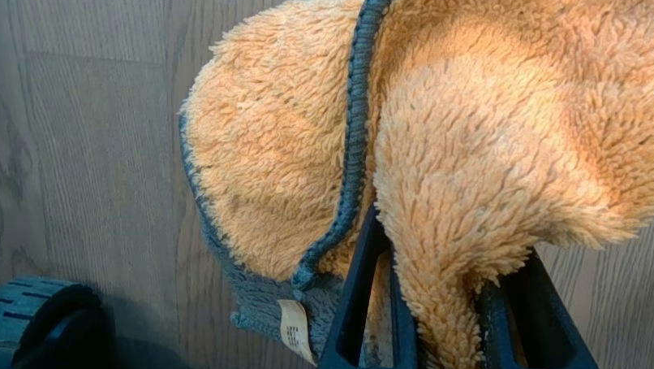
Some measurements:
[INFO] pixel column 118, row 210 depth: 0.520 m.
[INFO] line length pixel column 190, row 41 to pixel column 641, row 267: 0.440 m.
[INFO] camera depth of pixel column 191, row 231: 0.510 m.
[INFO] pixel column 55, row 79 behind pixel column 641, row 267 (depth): 0.070 m.
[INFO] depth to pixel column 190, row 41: 0.469 m.
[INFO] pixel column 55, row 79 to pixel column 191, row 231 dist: 0.176 m.
